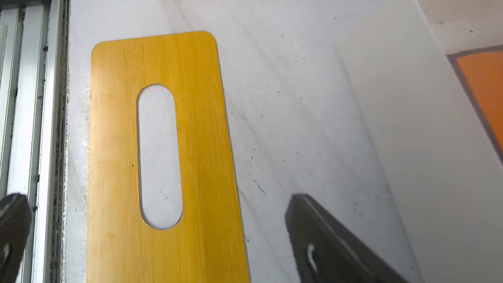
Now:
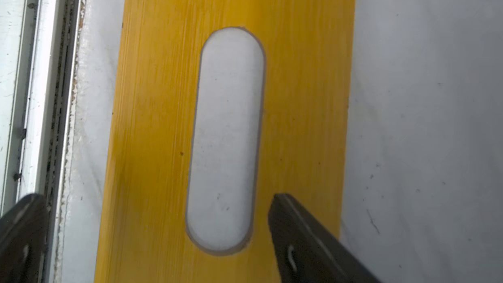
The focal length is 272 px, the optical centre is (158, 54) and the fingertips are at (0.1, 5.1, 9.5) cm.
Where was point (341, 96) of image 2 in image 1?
[220, 111]
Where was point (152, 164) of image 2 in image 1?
[116, 176]
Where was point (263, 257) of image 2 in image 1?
[192, 226]
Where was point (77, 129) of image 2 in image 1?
[69, 165]
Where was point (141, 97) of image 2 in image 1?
[105, 136]
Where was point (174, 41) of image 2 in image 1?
[120, 99]
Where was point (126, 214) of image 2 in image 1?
[103, 213]
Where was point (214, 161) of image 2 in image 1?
[154, 167]
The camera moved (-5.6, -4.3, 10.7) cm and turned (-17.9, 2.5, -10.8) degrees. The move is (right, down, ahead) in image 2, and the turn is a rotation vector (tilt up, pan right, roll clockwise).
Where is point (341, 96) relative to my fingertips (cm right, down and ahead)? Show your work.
Match in image 1: (220, 111)
Lens distortion: small
With the camera's turn undone = (220, 111) rotated by (17.9, -2.5, 10.8) degrees = (203, 35)
Parallax in x = 203 - 341 = -138 px
Pixels from centre = 203 - 158 = 45 px
Depth = (focal length * move right - pixels from centre * move ahead) / parallax = (272 * (-5.6) - 45 * 10.7) / (-138) = (-1523.2 - 481.5) / (-138) = -2004.7 / (-138) = 14.5 cm
Right of the camera = (x - centre x) * depth / focal length = (341 - 158) * 14.5 / 272 = 9.8 cm
Down from the camera = (y - centre y) * depth / focal length = (96 - 54) * 14.5 / 272 = 2.2 cm
Offset = (right, down, depth) - fingertips = (9.8, 2.2, 14.5) - (0.1, 5.1, 9.5) = (9.7, -2.9, 5.0) cm
Between the fingers? no
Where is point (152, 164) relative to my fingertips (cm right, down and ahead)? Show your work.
Match in image 1: (116, 176)
Lens distortion: small
With the camera's turn undone = (116, 176) rotated by (17.9, -2.5, 10.8) degrees = (95, 75)
Parallax in y = 75 - 164 = -89 px
Pixels from centre = 75 - 54 = 21 px
Depth = (focal length * move down - pixels from centre * move ahead) / parallax = (272 * (-4.3) - 21 * 10.7) / (-89) = (-1169.6 - 224.7) / (-89) = -1394.3 / (-89) = 15.7 cm
Right of the camera ~ -0.3 cm
Down from the camera ~ 6.0 cm
Offset = (right, down, depth) - fingertips = (-0.3, 6.0, 15.7) - (0.1, 5.1, 9.5) = (-0.4, 0.9, 6.2) cm
Between the fingers? no
